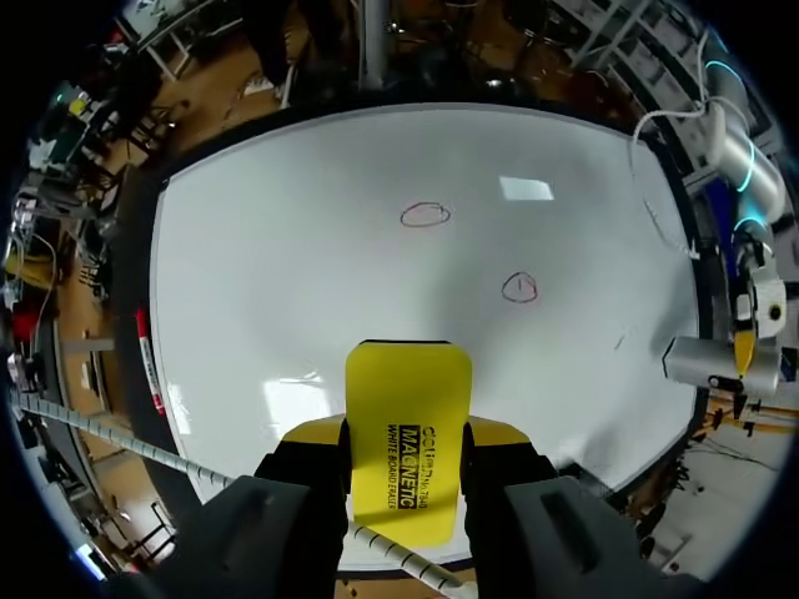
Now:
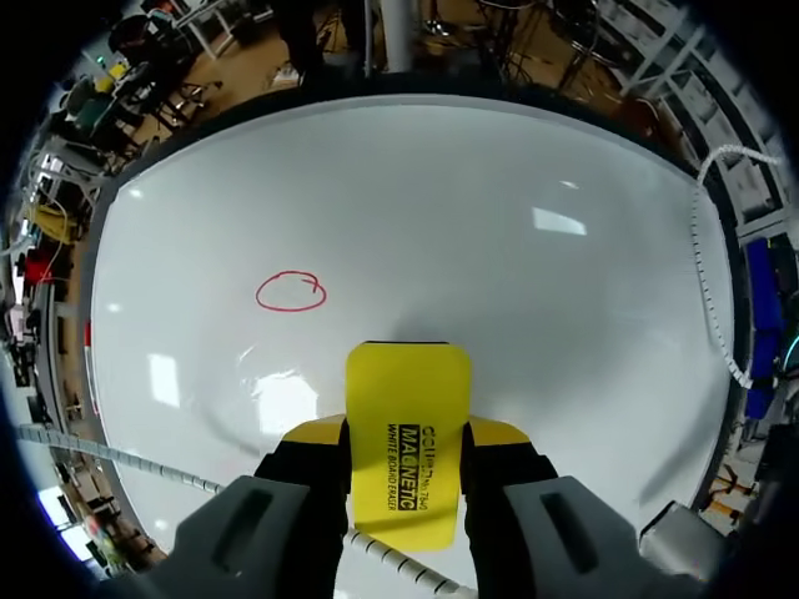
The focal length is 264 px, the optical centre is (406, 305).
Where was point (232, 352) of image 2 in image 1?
[385, 260]
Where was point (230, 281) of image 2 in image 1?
[373, 214]
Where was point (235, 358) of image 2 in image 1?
[388, 264]
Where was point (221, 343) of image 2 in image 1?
[372, 257]
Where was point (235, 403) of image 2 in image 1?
[390, 298]
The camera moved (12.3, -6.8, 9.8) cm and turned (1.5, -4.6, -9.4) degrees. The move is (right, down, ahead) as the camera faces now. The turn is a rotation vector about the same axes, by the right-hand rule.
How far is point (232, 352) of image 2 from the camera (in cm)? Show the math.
Match in image 1: (385, 260)
Lens distortion: too large to triangulate
Depth by eye ≈ 14.7 cm
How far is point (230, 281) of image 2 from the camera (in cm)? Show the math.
Match in image 1: (373, 214)
Lens distortion: too large to triangulate
Depth by eye ≈ 15.1 cm
